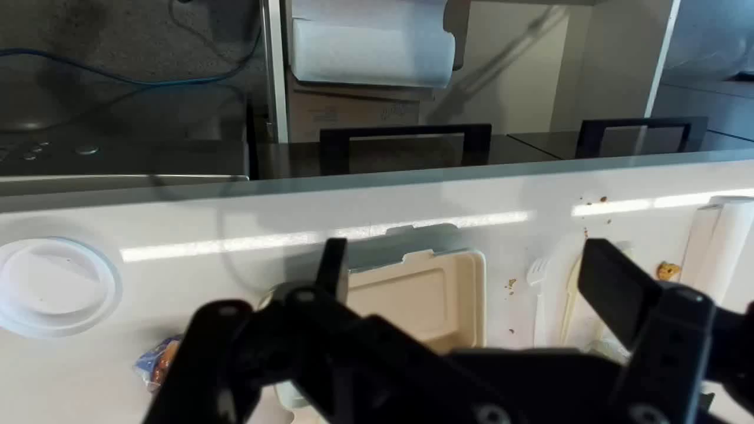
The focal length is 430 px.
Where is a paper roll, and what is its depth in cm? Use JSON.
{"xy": [371, 53], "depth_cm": 63.7}
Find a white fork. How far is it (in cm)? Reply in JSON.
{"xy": [537, 277], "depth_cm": 50.8}
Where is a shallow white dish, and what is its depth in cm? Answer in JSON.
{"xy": [53, 282], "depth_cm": 35.6}
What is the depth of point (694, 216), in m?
0.54
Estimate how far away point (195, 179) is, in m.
0.40
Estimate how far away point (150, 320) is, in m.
0.40
